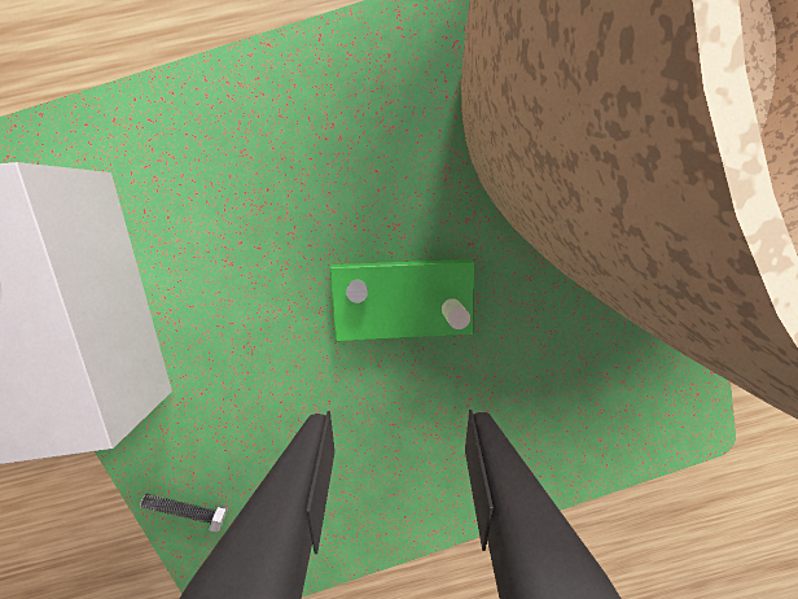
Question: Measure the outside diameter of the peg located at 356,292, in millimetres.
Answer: 10 millimetres.

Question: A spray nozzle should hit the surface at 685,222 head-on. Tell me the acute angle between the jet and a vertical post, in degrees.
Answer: 89°.

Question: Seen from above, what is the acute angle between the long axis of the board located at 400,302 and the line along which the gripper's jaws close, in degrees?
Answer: 2°.

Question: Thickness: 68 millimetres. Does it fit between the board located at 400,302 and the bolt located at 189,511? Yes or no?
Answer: Yes.

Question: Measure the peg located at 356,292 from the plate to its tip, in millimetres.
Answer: 7 millimetres.

